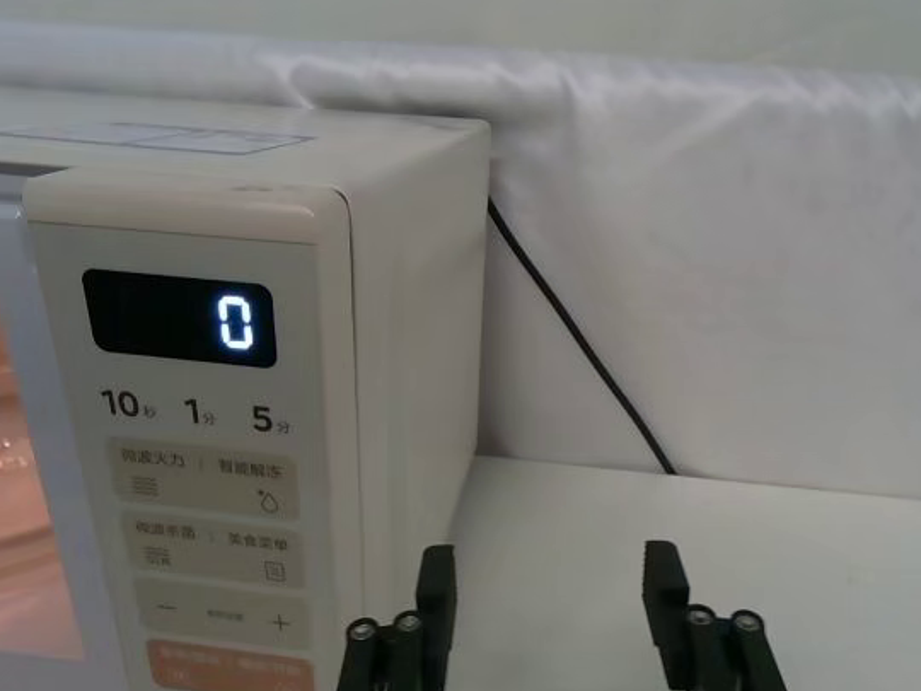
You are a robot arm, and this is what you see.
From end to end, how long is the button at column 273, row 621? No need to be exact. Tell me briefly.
The physical length of the button at column 273, row 621 comes to roughly 0.06 m.
